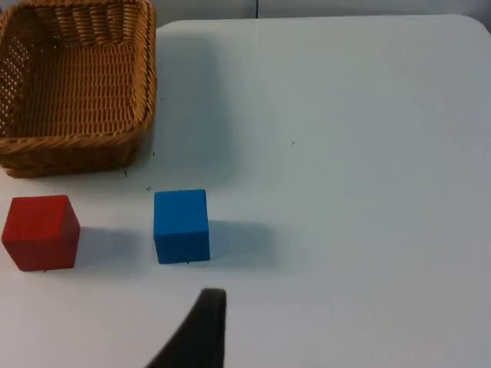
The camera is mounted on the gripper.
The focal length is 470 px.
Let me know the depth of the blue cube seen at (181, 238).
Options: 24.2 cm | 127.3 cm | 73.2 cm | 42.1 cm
42.1 cm
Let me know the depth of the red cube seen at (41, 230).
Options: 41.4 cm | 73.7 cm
41.4 cm
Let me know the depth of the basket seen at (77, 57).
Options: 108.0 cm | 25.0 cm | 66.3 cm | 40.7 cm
66.3 cm
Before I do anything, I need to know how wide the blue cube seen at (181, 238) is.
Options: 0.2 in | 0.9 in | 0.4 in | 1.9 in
1.9 in
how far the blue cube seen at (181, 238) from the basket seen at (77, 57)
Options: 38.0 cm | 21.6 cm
38.0 cm
